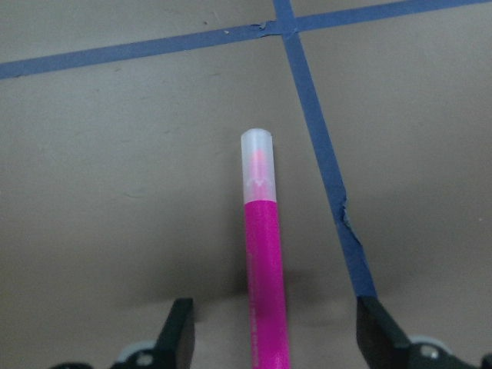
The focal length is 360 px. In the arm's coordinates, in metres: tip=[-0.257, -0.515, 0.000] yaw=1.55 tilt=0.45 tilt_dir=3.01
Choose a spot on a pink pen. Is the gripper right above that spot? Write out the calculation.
Pink pen: pixel (266, 260)
Where the gripper would land: (273, 313)
Offset right in the picture ≈ -0.003 m
Offset up in the picture ≈ 0.021 m
Picture right, in the arm's axes = (cos(yaw), sin(yaw)) = (cos(1.55), sin(1.55)) = (0.021, 1.000)
Picture up, in the arm's axes = (-sin(yaw), cos(yaw)) = (-1.000, 0.021)
Move = offset right × picture right + offset up × picture up = -0.003 × (0.021, 1.000) + 0.021 × (-1.000, 0.021) = (-0.021, -0.003) m
Target = tip + move = (-0.257, -0.515) + (-0.021, -0.003) = (-0.278, -0.518) m
Length of the move = √((-0.021)² + (-0.003)²) = 0.021 m
Lined up (within 0.02 m)? 0.021 ≥ 0.02, so no
